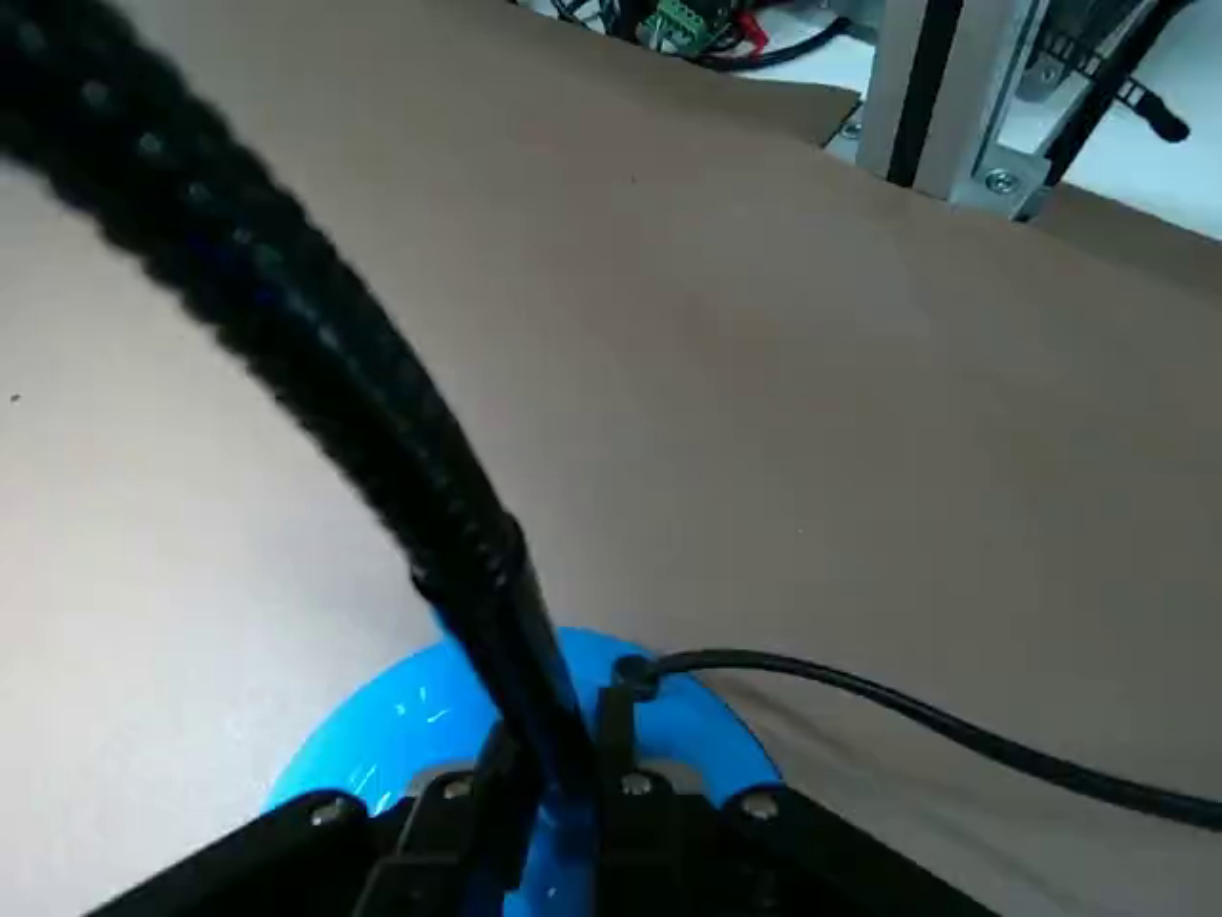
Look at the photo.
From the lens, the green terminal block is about 13.9 in away.
